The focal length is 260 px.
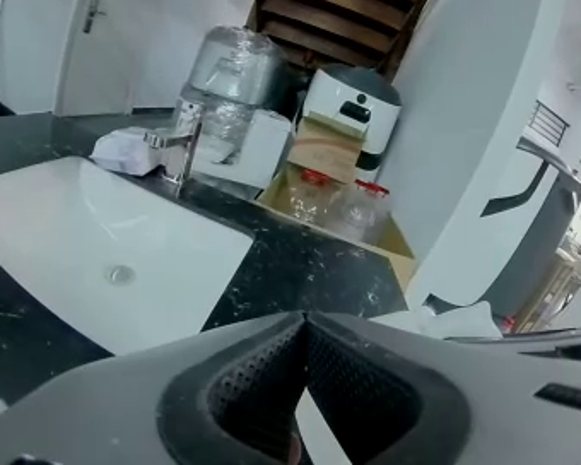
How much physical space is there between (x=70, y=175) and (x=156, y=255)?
27.1 centimetres

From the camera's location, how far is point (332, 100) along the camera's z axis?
1250 mm

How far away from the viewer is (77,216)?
0.401 m

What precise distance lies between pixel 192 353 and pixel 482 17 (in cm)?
144.5

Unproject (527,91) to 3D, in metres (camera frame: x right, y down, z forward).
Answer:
(0.703, -0.389, 0.518)

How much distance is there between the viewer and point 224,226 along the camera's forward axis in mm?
464

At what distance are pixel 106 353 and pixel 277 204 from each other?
0.951 meters

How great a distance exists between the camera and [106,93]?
2.116 m

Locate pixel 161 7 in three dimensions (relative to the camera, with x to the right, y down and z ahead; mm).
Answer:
(-1482, -2417, 2042)

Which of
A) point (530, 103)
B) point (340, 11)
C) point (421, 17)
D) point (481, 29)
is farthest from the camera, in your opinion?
point (421, 17)

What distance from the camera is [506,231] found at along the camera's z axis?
949 millimetres

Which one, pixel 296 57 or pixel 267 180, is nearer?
pixel 267 180

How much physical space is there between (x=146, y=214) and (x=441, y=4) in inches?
90.84

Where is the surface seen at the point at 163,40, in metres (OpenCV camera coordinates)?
(-1.556, -2.218, 2.377)

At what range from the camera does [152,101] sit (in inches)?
113.05

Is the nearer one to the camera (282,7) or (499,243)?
(499,243)

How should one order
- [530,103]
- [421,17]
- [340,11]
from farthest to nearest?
[421,17] > [340,11] > [530,103]

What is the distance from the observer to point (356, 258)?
52.0 centimetres

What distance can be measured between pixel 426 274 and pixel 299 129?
0.811m

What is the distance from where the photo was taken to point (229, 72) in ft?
4.286

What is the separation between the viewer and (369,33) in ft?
5.683

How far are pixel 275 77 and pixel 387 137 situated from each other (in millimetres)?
790

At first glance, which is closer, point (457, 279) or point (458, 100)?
point (458, 100)
